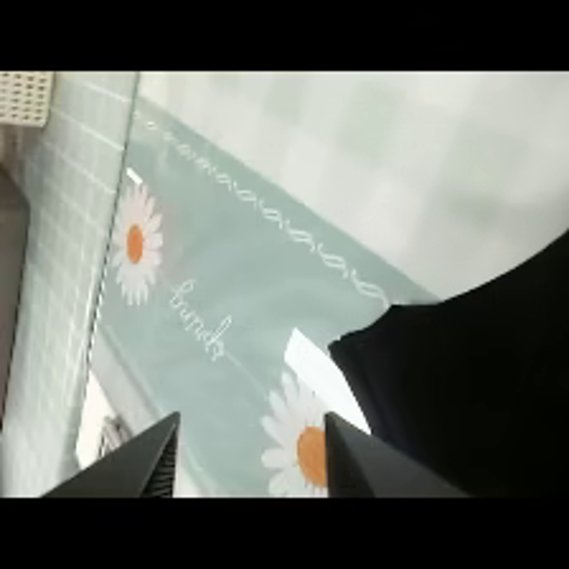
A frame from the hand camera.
(1) What's the depth of the spot at pixel (181, 435) in this frame?
(A) 36.1 cm
(B) 110.4 cm
(C) 76.1 cm
(D) 52.4 cm
Solution: (D) 52.4 cm
(2) Distance to the spot at pixel (100, 110) exceeds distance to the spot at pixel (285, 110) by how much?
(A) 19.0 cm
(B) 28.1 cm
(C) 41.7 cm
(D) 12.8 cm
Solution: (B) 28.1 cm
(3) Figure out whether the spot at pixel (265, 422) or the spot at pixel (468, 158) is nearer the camera.
(A) the spot at pixel (468, 158)
(B) the spot at pixel (265, 422)
Solution: (A) the spot at pixel (468, 158)
(4) the spot at pixel (148, 433) or the spot at pixel (476, 336) nearer to camera
(A) the spot at pixel (476, 336)
(B) the spot at pixel (148, 433)
Solution: (B) the spot at pixel (148, 433)
